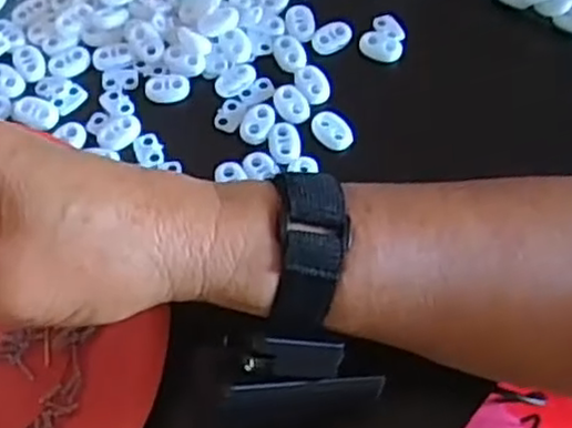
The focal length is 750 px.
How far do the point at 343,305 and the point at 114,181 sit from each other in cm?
9.1

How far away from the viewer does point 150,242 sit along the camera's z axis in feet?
0.809

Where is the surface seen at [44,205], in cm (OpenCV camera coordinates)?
(-7.6, -0.3, 23.5)

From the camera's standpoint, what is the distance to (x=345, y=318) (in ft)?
0.897

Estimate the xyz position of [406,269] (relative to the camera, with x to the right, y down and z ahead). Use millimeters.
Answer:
(43, 20, 270)

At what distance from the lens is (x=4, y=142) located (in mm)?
241

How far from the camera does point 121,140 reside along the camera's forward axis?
1.226ft

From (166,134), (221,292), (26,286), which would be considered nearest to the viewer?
(26,286)

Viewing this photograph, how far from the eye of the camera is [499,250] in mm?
275

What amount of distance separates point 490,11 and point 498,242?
198 millimetres

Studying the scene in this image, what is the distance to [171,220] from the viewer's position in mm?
251

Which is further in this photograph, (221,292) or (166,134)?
(166,134)

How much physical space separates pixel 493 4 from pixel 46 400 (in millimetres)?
312

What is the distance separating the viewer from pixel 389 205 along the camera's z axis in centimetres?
27.6

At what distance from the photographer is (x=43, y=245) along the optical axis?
0.768ft

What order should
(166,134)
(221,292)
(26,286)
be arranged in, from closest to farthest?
(26,286), (221,292), (166,134)

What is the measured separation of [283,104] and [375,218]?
0.130m

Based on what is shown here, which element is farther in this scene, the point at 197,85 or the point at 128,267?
the point at 197,85

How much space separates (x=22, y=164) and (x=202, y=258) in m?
0.066

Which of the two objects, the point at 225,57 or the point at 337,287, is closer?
the point at 337,287

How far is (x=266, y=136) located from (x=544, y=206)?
0.477ft

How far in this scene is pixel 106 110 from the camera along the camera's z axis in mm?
383

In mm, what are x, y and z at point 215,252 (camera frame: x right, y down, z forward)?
(-24, 13, 256)
